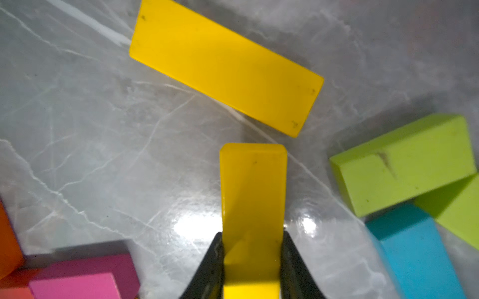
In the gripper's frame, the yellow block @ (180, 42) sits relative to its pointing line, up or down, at 9.3cm up.
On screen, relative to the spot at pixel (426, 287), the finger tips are higher.
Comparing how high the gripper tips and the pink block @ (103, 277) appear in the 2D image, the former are higher.
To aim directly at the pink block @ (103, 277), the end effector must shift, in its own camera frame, down.
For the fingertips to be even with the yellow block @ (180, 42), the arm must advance 3.0cm.
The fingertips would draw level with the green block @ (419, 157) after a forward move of 1.1cm.
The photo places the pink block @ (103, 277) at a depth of 10.6cm.
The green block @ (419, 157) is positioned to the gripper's right.
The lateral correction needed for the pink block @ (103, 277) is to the left.
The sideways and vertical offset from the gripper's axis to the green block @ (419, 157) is 8.7cm right and 4.5cm up.
